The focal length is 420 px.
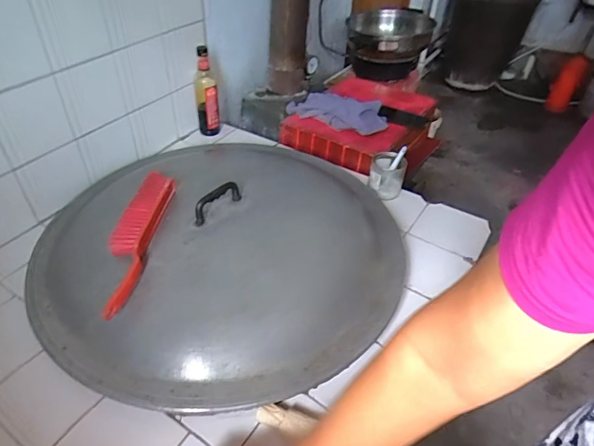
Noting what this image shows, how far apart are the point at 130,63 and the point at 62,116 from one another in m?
0.214

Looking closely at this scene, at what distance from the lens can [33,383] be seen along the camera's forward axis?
621mm

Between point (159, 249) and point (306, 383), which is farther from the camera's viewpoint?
point (159, 249)

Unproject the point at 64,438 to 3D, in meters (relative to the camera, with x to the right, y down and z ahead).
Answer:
(-0.330, 0.307, 0.574)

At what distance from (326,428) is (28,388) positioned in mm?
488

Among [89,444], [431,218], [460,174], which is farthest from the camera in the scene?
[460,174]

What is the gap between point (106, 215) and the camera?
0.811 meters

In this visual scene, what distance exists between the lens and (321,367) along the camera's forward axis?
25.11 inches

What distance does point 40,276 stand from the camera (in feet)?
2.391

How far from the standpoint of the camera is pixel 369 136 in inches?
45.71

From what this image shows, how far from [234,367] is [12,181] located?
0.607m

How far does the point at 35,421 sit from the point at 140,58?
2.645ft

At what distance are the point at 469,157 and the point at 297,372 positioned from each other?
73.63 inches

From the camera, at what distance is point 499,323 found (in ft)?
0.946

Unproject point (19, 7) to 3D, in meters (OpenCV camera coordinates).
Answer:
(-0.494, -0.382, 0.728)

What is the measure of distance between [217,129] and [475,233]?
74.1 centimetres

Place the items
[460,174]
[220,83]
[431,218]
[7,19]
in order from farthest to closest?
[460,174] > [220,83] > [431,218] > [7,19]

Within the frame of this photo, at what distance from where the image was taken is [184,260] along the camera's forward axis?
28.17 inches

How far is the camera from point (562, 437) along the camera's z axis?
51.6cm

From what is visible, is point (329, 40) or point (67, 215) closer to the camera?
point (67, 215)

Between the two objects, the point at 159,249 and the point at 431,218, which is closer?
the point at 159,249

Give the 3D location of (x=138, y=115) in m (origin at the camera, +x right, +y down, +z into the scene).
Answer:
(-0.393, -0.265, 1.028)

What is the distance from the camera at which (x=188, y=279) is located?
2.257ft
